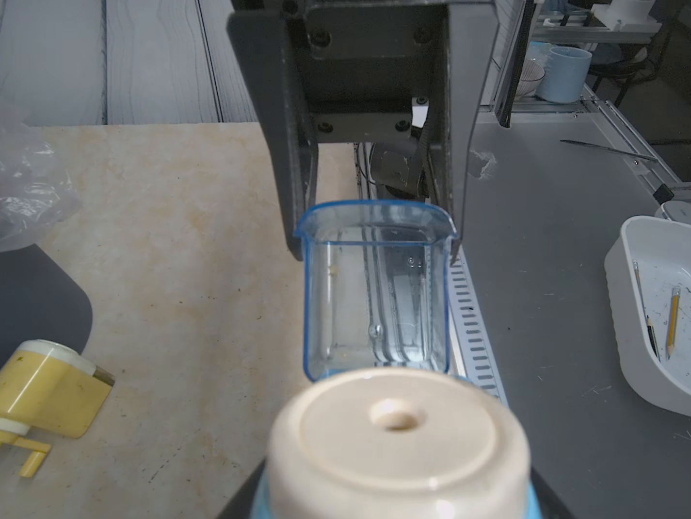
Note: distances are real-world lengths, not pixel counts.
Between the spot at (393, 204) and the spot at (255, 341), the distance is 33.3 cm.
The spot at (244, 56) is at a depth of 12.1 cm.
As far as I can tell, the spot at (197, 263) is 47.8 cm from the camera.
